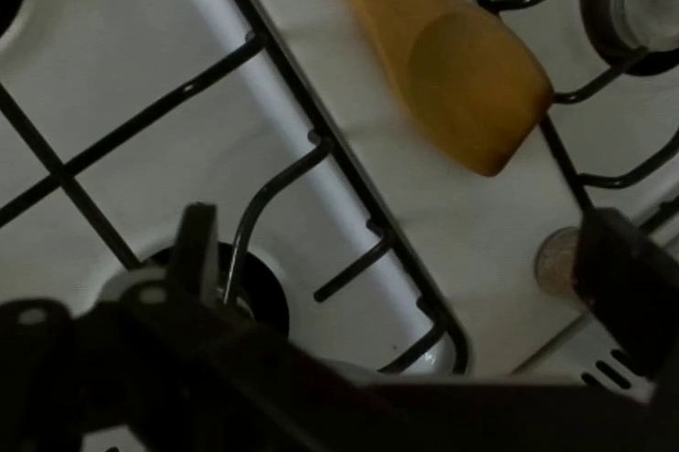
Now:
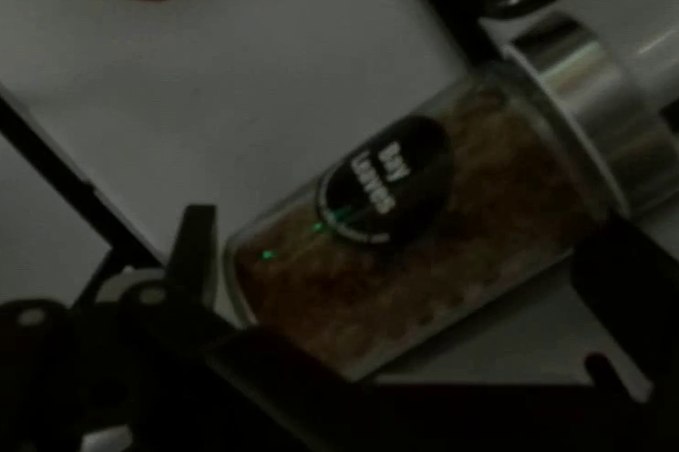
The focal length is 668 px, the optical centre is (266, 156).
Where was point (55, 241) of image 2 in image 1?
[366, 301]
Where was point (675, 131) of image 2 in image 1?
[647, 234]
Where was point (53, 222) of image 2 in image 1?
[367, 290]
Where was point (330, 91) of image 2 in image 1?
[530, 216]
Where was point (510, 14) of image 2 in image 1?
[618, 186]
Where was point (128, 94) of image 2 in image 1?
[449, 217]
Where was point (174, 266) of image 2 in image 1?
on the gripper
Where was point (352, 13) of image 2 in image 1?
[542, 182]
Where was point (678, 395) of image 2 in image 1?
on the gripper
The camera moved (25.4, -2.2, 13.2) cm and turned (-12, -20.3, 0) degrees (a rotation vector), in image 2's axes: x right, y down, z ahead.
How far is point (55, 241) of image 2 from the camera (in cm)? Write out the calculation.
Match in image 1: (366, 301)
Lens distortion: small
With the camera's turn undone = (366, 301) rotated by (12, 20.3, 0) degrees = (628, 166)
Shift in x = 628 - 55 = 573 px
Pixels from centre = 628 - 266 = 362 px
Depth = (focal length · move right - pixels from centre · move ahead) / shift = (668 · 25.4 - 362 · 13.2) / 573 = (16967.2 - 4778.4) / 573 = 12188.8 / 573 = 21.3 cm
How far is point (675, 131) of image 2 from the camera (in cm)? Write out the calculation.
Match in image 1: (647, 234)
Lens distortion: small
With the camera's turn undone = (647, 234) rotated by (12, 20.3, 0) degrees = (1060, 95)
Shift in x = 1060 - 675 = 385 px
Pixels from centre = 1060 - 266 = 794 px
Depth = (focal length · move right - pixels from centre · move ahead) / shift = (668 · 25.4 - 794 · 13.2) / 385 = (16967.2 - 10480.8) / 385 = 6486.4 / 385 = 16.8 cm
